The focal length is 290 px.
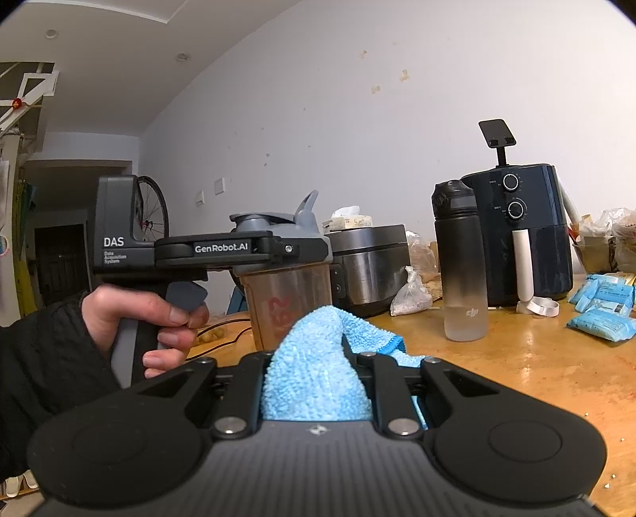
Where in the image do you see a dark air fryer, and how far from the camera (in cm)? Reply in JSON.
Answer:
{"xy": [525, 235], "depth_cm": 44.1}

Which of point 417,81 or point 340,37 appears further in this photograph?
point 340,37

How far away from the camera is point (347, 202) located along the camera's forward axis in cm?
121.7

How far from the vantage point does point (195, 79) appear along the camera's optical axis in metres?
1.78

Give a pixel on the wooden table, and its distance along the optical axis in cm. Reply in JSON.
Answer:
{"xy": [517, 358], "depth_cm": 30.0}

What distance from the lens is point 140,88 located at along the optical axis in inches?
66.48

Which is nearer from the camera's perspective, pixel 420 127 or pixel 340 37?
pixel 420 127

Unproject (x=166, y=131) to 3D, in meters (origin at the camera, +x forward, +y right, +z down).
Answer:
(2.053, -1.238, -1.137)

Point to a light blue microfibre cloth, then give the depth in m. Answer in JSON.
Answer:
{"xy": [314, 390], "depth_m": 0.078}

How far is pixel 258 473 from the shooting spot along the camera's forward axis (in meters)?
0.04

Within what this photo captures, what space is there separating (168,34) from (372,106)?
1411 mm

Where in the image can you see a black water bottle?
(461, 263)

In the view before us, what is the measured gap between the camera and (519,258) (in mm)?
448

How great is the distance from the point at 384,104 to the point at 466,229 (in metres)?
0.90

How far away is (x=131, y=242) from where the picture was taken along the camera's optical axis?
0.18m

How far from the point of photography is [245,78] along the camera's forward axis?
1486 millimetres

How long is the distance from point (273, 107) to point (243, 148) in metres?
0.29

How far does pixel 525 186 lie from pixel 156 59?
2.21 meters

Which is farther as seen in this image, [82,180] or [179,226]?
[82,180]

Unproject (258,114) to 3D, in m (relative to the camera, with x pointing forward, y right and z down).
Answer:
(1.450, -0.309, -0.842)

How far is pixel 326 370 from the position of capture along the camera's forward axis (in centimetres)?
8.5
